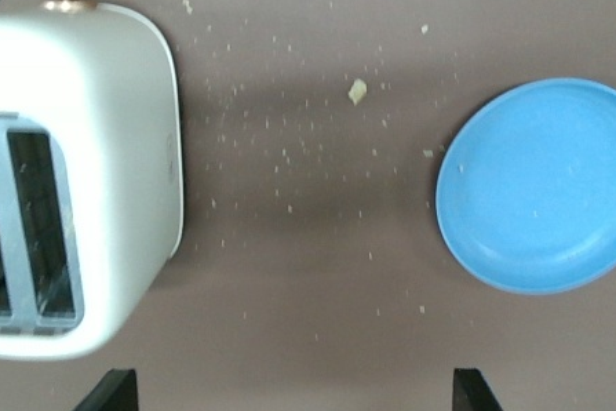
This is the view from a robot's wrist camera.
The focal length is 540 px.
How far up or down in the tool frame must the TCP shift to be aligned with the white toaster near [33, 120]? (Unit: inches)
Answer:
3.3 inches up.
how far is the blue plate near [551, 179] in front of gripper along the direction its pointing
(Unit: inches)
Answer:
12.6 inches.
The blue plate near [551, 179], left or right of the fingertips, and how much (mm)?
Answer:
209 millimeters to the right.
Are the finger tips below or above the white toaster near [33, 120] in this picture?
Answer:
Below.
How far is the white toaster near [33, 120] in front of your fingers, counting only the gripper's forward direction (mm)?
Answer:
148 millimeters.
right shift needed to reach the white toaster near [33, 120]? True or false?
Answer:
False.
